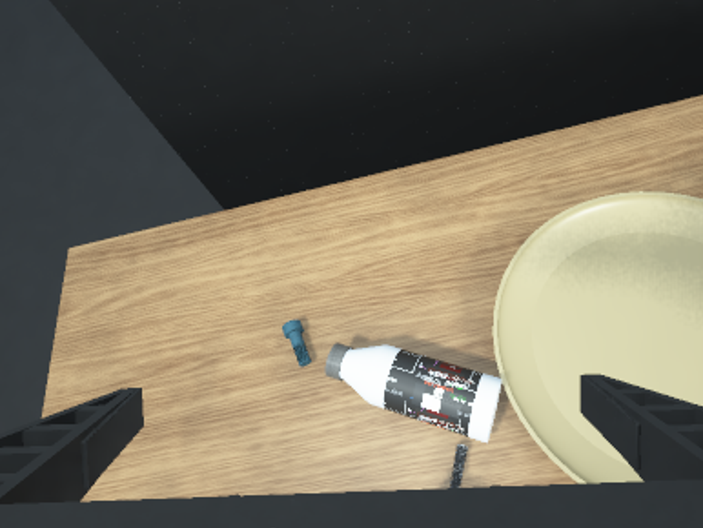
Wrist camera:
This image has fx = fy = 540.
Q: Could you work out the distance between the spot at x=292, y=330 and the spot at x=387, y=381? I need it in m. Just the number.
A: 0.114
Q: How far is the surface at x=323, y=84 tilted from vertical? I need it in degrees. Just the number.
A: 0
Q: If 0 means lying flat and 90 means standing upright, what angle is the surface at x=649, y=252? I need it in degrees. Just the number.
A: 0
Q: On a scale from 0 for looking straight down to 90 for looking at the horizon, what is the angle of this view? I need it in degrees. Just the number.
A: 28
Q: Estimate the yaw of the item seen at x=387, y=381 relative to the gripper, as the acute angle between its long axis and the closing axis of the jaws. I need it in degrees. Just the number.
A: 21
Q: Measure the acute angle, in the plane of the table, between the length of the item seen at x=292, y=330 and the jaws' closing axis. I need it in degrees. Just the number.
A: 68
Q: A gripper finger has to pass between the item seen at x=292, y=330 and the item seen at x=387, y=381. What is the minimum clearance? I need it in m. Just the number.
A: 0.025
